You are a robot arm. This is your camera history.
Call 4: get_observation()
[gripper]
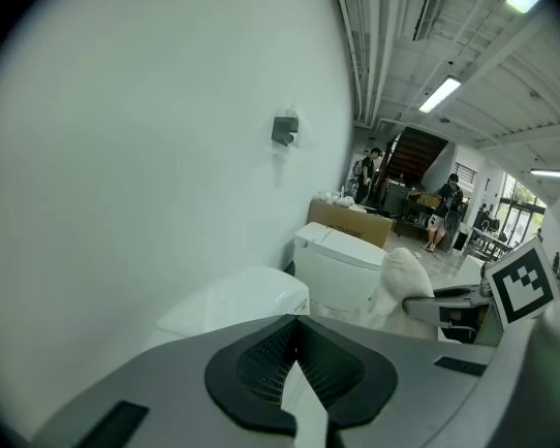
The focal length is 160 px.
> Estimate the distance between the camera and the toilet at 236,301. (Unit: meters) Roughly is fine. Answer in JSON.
{"answer_m": 0.26}
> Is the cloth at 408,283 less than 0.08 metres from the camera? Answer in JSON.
{"answer": false}
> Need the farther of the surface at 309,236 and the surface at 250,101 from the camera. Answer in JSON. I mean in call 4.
{"answer": "surface at 309,236"}
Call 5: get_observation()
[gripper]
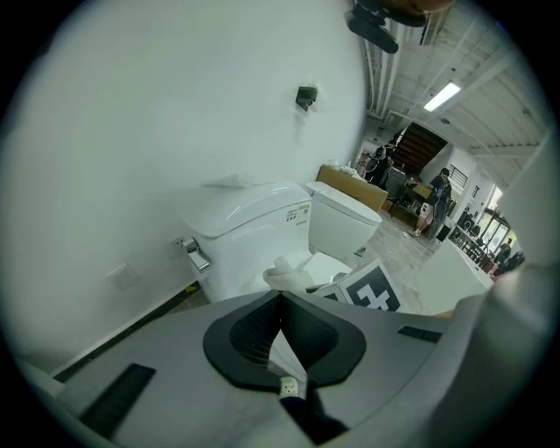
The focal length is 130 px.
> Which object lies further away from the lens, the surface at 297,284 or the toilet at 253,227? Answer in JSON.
{"answer": "toilet at 253,227"}
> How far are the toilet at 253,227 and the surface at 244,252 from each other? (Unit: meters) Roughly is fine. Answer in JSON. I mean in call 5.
{"answer_m": 0.06}
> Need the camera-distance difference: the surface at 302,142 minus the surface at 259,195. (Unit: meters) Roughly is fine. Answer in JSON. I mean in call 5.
{"answer_m": 0.62}
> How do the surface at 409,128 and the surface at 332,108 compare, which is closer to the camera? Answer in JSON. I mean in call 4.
{"answer": "surface at 332,108"}
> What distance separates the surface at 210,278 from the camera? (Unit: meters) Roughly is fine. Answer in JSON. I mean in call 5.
{"answer_m": 0.24}
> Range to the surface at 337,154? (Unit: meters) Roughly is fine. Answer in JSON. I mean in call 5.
{"answer_m": 1.97}
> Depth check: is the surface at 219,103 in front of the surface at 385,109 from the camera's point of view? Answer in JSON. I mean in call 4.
{"answer": true}
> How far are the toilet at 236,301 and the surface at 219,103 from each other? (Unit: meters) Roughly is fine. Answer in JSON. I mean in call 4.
{"answer_m": 0.53}
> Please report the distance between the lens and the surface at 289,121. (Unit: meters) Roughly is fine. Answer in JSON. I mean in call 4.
{"answer_m": 0.62}
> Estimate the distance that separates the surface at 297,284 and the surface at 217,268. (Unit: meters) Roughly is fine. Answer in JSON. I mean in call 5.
{"answer_m": 0.16}
